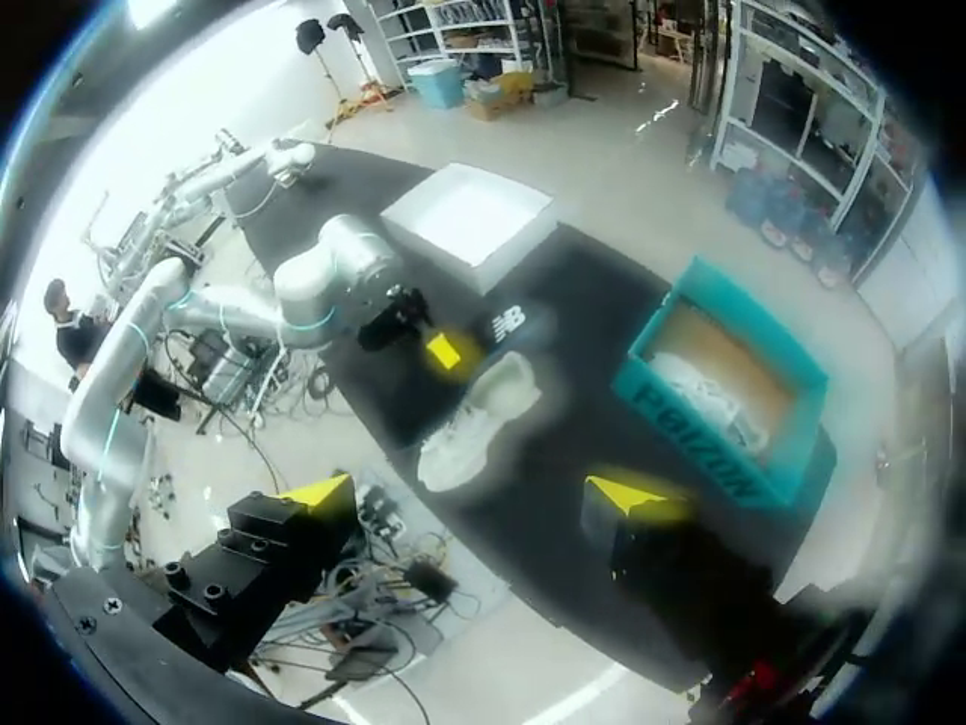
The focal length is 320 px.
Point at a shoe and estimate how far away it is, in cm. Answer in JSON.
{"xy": [504, 391], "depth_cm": 56.6}
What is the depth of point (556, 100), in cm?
243.1
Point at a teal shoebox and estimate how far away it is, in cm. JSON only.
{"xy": [710, 328], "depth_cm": 56.0}
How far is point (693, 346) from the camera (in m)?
0.559
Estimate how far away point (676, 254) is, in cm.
155.4
